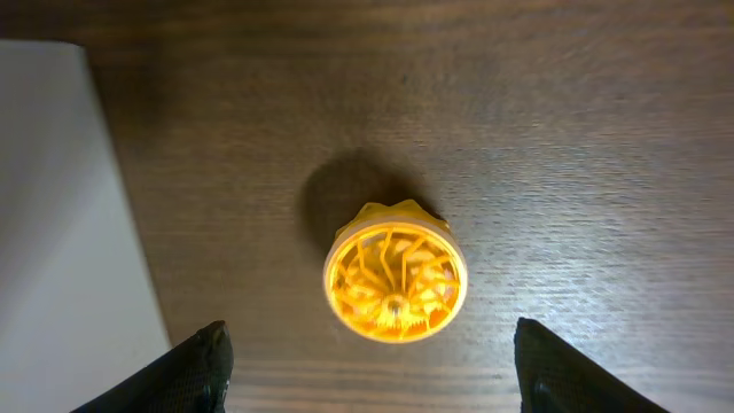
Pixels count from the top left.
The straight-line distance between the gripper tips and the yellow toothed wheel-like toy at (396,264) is 0.040 m.
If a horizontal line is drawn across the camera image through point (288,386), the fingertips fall above it.
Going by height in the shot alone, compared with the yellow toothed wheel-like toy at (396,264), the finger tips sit lower.
